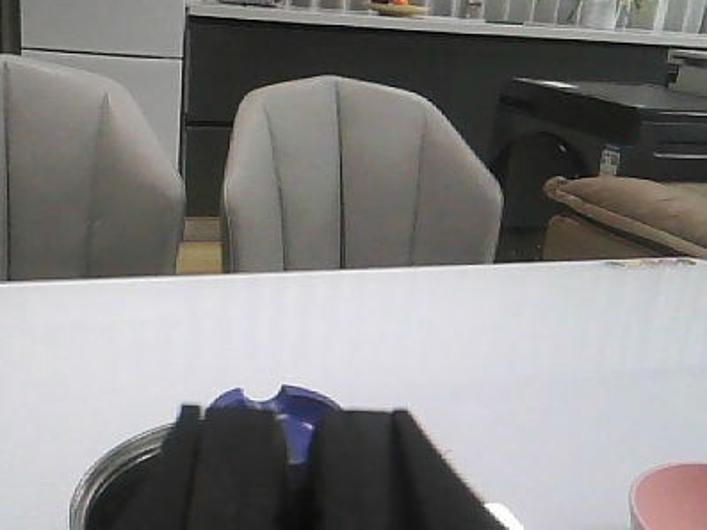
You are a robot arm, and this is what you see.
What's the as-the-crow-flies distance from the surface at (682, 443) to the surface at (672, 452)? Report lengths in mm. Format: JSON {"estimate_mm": 22}
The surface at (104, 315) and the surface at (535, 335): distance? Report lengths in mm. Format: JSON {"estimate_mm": 417}
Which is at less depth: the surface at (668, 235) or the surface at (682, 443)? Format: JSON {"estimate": "surface at (682, 443)"}
